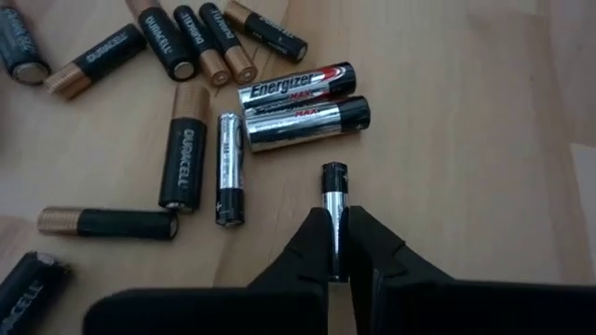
Question: Could a parallel gripper set to 30 mm close around the small silver battery at (286, 127)? Return JSON.
Answer: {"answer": true}

Question: How far is the black battery at (33, 282) from me, looking through this camera in mm? A rough figure will do. Return JSON.
Answer: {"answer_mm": 87}

Question: How long is the small silver battery at (286, 127) at its longest point in mm? A rough figure will do. Return JSON.
Answer: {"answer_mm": 48}

Question: How far does the camera sit from the small silver battery at (286, 127) in mm? A rough figure will do. Return JSON.
Answer: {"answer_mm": 113}

